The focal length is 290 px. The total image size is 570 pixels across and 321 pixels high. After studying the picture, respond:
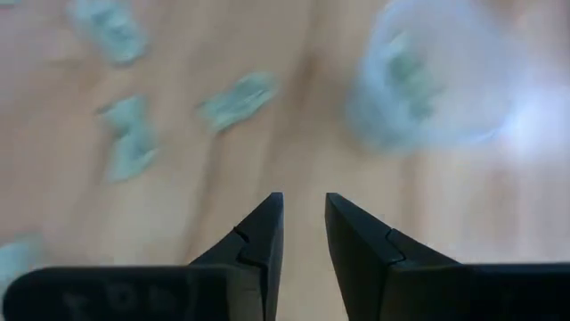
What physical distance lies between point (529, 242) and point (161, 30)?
1.214 feet

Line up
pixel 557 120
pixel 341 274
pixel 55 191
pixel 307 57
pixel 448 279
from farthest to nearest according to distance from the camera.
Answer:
pixel 557 120 → pixel 307 57 → pixel 55 191 → pixel 341 274 → pixel 448 279

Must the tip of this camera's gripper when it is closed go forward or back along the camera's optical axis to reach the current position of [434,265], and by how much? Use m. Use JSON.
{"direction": "back", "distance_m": 0.050}

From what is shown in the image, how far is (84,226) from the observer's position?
0.186 meters

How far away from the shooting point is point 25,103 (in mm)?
194

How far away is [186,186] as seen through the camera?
206 mm

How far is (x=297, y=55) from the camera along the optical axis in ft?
0.822

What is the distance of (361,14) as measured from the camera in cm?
27.7

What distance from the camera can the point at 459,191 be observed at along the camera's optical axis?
0.258 meters

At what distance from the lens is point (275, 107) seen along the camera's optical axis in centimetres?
23.5

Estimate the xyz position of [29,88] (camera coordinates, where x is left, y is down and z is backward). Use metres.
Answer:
(0.173, -0.048, -0.196)

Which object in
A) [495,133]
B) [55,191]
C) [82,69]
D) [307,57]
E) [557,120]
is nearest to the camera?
[55,191]

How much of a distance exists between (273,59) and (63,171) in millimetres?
175

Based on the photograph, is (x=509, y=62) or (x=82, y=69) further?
(x=509, y=62)

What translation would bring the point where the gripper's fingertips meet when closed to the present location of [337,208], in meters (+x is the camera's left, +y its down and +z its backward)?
(-0.006, -0.003, 0.018)

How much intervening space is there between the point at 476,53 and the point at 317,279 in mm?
277

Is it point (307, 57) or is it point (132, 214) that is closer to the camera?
point (132, 214)

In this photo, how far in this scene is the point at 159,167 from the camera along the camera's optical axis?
205 millimetres

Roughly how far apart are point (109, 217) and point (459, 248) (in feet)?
0.898

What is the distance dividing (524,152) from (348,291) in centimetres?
30.3

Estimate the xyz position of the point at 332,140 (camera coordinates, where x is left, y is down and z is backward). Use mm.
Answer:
(-41, -16, -241)

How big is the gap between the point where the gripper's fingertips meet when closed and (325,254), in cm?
12.4

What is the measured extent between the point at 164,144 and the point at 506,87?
337 mm

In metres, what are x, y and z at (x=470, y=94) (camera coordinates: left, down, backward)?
(-0.185, -0.064, -0.284)

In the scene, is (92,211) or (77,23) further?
(77,23)

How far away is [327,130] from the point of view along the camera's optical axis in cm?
24.1

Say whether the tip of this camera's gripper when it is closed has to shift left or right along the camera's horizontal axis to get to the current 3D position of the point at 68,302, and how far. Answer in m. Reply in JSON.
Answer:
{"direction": "left", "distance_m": 0.036}
